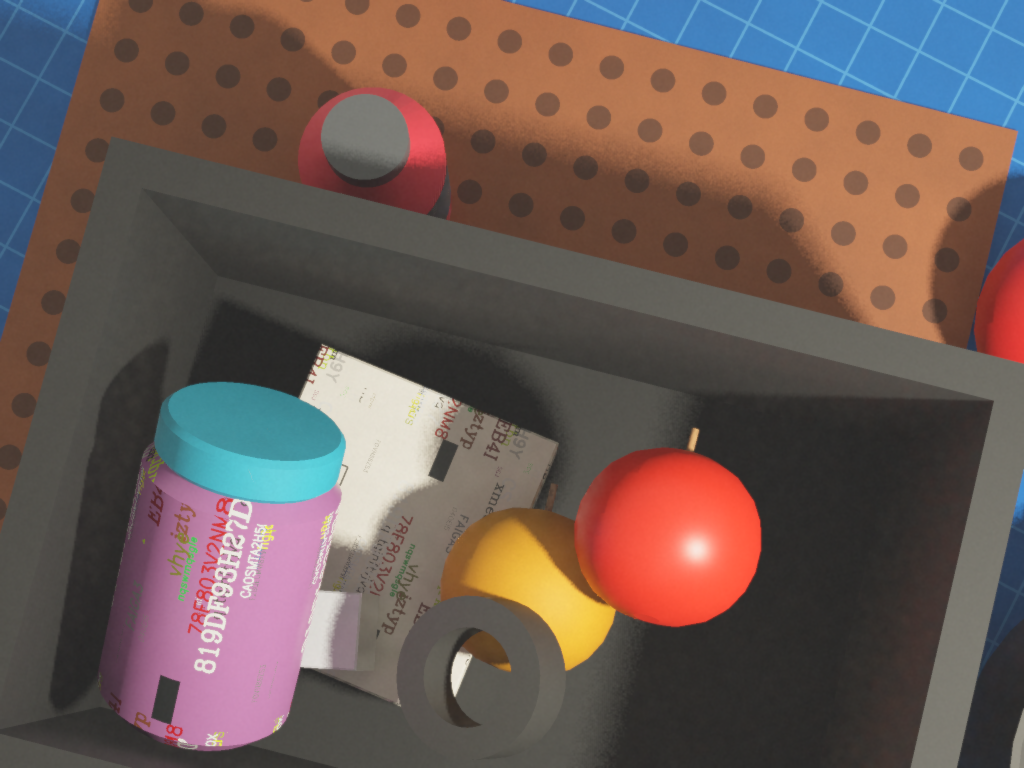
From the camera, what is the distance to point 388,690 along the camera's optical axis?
727mm

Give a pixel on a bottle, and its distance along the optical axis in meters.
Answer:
(377,151), 0.698 meters

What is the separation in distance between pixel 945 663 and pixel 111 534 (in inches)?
11.59

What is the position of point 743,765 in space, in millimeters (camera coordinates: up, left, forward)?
(-146, -89, 783)

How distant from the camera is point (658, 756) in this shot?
0.784 m

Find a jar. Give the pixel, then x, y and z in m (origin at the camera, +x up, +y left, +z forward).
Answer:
(221, 565), at (-0.056, 0.090, 0.632)

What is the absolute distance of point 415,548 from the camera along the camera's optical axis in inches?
28.84

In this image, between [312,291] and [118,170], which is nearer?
[118,170]

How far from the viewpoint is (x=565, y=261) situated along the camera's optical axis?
636mm

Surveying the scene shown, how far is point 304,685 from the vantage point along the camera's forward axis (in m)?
0.787

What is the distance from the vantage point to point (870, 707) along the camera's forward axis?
708 mm

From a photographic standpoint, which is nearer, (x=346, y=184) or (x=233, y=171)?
(x=233, y=171)

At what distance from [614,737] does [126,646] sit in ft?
0.705

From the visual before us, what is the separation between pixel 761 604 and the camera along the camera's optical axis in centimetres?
79.0

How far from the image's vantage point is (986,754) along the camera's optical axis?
73.5cm

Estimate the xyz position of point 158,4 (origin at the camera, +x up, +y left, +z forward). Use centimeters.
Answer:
(15.2, 14.2, 82.0)

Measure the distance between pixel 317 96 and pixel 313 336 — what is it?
0.319ft

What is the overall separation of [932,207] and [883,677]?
0.208 m

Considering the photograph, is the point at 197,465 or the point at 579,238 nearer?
the point at 197,465
